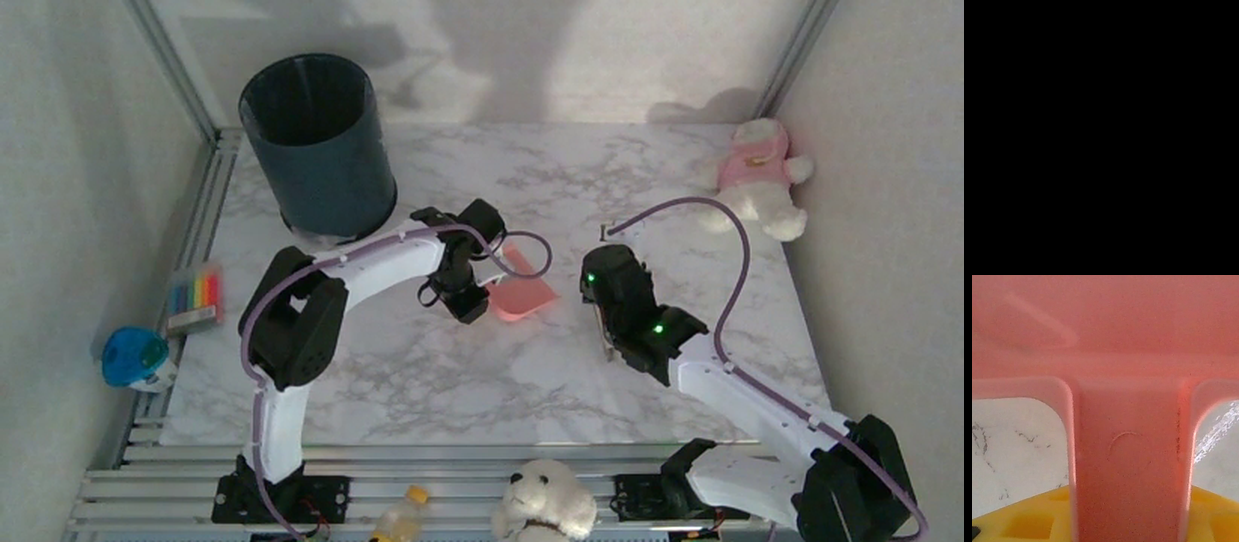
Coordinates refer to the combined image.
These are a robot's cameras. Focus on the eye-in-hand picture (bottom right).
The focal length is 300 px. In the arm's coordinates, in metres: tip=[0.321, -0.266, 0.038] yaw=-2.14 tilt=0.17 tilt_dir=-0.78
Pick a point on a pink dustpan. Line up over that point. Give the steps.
Pink dustpan: at (1129, 311)
Going straight down, the gripper lands at: (1130, 499)
Offset right in the picture ≈ -0.001 m
Offset up in the picture ≈ 0.057 m
Picture right, in the arm's axes = (cos(yaw), sin(yaw)) = (cos(-2.14), sin(-2.14)) = (-0.539, -0.842)
Picture up, in the arm's axes = (-sin(yaw), cos(yaw)) = (0.842, -0.539)
Move = offset right × picture right + offset up × picture up = -0.001 × (-0.539, -0.842) + 0.057 × (0.842, -0.539) = (0.049, -0.030) m
New position = tip + move = (0.321, -0.266) + (0.049, -0.030) = (0.370, -0.296) m
Length of the move = √(0.049² + (-0.030)²) = 0.057 m
Already lined up (within 0.02 m)? 0.057 ≥ 0.02, so no
